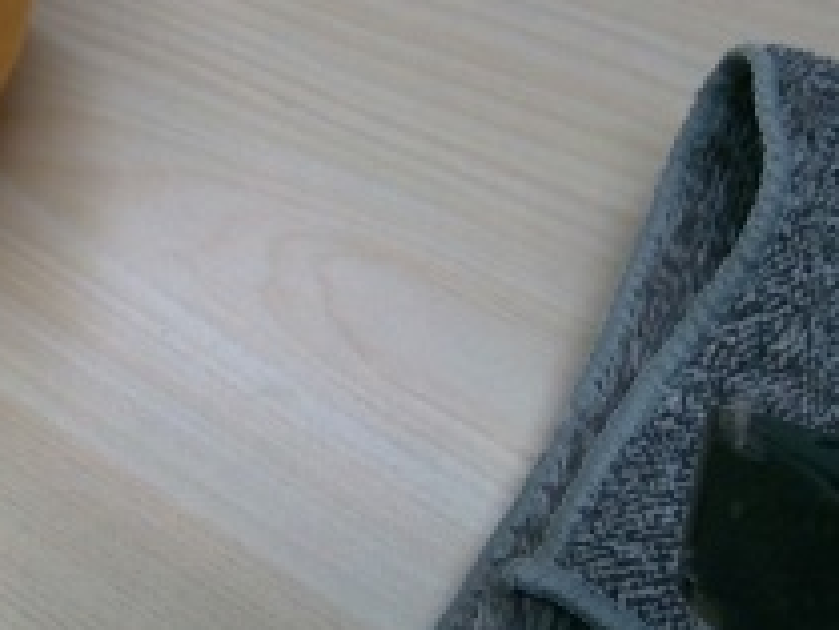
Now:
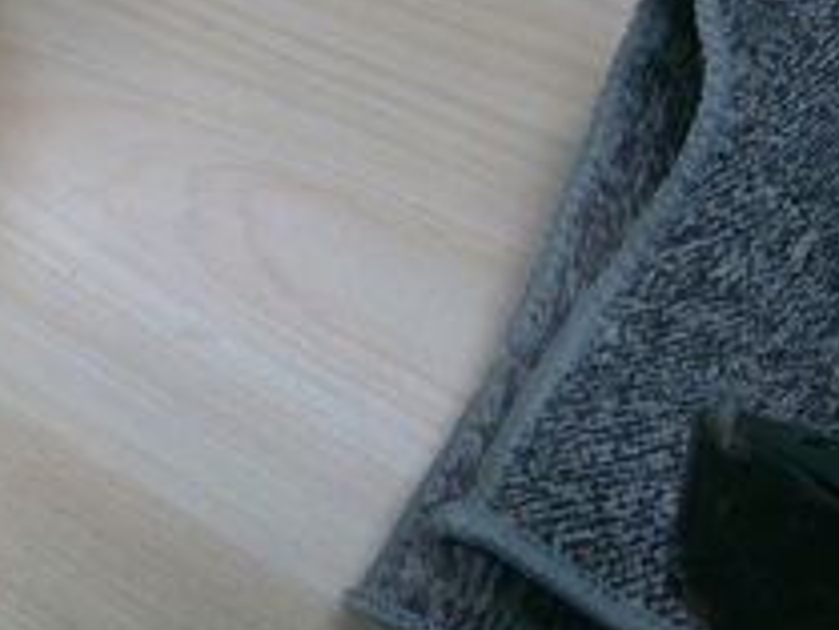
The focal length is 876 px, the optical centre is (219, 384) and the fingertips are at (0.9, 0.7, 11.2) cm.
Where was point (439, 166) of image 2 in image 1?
[507, 238]
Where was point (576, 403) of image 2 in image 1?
[640, 467]
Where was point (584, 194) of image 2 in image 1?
[647, 269]
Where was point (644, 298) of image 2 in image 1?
[706, 369]
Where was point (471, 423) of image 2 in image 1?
[539, 482]
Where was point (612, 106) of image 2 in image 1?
[674, 186]
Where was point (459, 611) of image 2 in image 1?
out of view
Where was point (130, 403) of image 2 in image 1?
[215, 454]
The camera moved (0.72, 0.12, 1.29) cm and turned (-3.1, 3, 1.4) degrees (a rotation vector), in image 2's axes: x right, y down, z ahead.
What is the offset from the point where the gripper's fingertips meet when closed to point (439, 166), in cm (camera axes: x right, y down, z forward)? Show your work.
Same point in image 1: (507, 238)
Lens distortion: small
With the camera's turn undone = (507, 238) rotated by (3.1, -3, -1.4) degrees = (456, 185)
Shift in y = 185 - 166 = 19 px
Pixels from centre = 185 - 384 = -199 px
Depth = (focal length * move down - pixels from centre * move ahead) / shift = (876 * 0.12 - (-199) * 1.29) / 19 = (105.12 - (-256.71)) / 19 = 361.83 / 19 = 19.0 cm
Right of the camera = (x - centre x) * depth / focal length = (439 - 219) * 19.0 / 876 = 4.8 cm
Down from the camera = (y - centre y) * depth / focal length = (166 - 384) * 19.0 / 876 = -4.7 cm
From the fingertips = (right, down, depth) - fingertips = (4.8, -4.7, 19.0) - (0.9, 0.7, 11.2) = (3.9, -5.4, 7.8) cm
Between the fingers? no
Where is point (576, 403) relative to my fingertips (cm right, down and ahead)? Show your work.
Same point in image 1: (640, 467)
Lens distortion: small
With the camera's turn undone = (640, 467) rotated by (3.1, -3, -1.4) degrees = (585, 409)
Shift in x = 585 - 576 = 9 px, too small to triangulate
Depth: about 14.8 cm
Right of the camera = (x - centre x) * depth / focal length = (576 - 219) * 14.8 / 876 = 6.0 cm
Down from the camera = (y - centre y) * depth / focal length = (403 - 384) * 14.8 / 876 = 0.3 cm
From the fingertips = (right, down, depth) - fingertips = (6.0, 0.3, 14.8) - (0.9, 0.7, 11.2) = (5.1, -0.4, 3.6) cm
Between the fingers? no
